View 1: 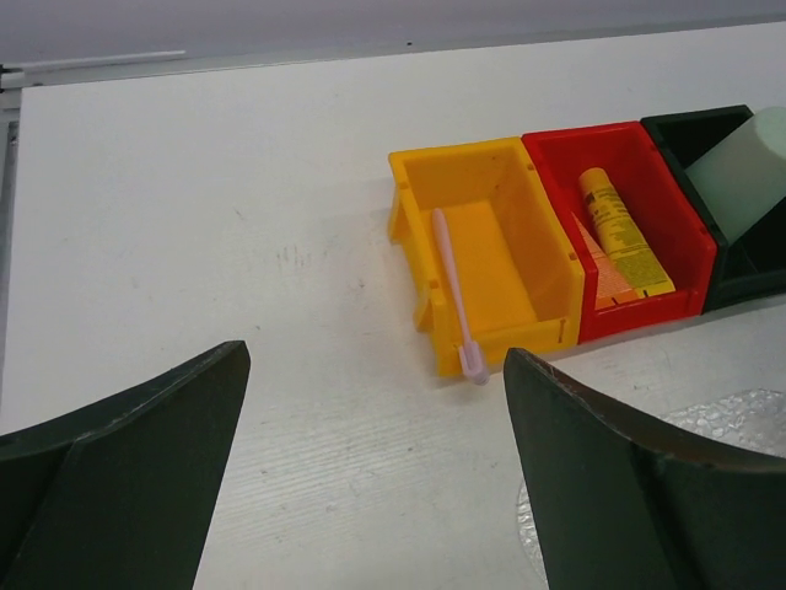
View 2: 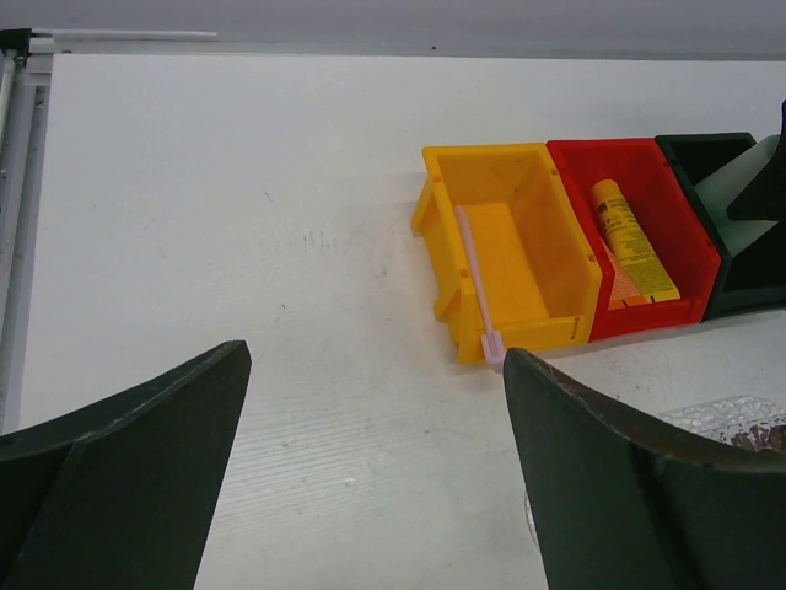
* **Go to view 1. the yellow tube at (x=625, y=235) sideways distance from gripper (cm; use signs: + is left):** -21.1
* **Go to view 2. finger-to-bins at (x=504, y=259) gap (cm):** 34.1
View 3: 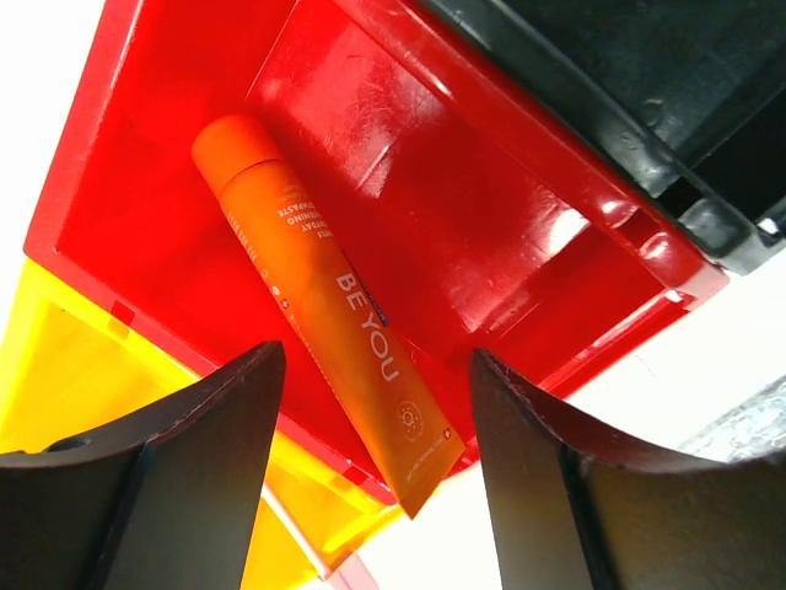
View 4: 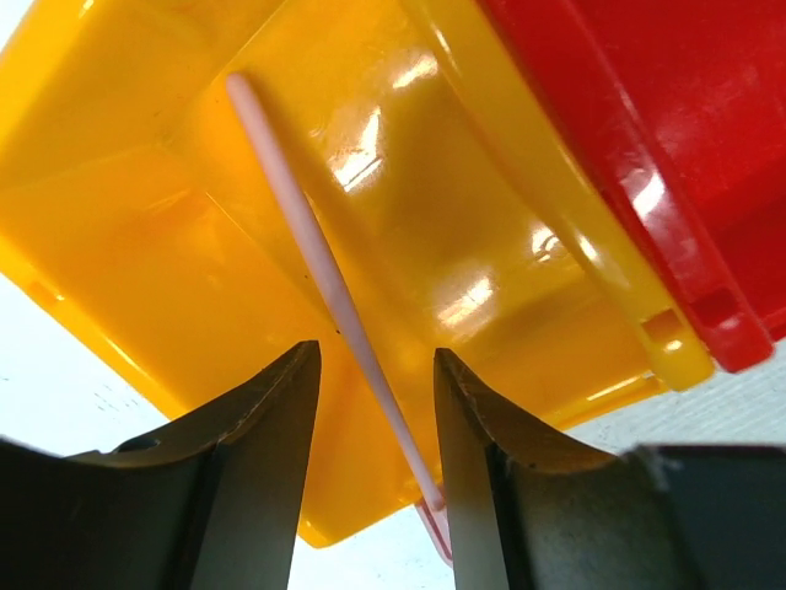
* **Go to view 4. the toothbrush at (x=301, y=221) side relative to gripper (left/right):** left
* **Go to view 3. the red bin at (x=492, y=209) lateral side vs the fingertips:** right
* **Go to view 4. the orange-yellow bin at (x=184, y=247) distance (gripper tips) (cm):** 7.3
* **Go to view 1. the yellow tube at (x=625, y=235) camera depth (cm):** 42.7
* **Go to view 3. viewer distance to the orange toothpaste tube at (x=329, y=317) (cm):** 16.1
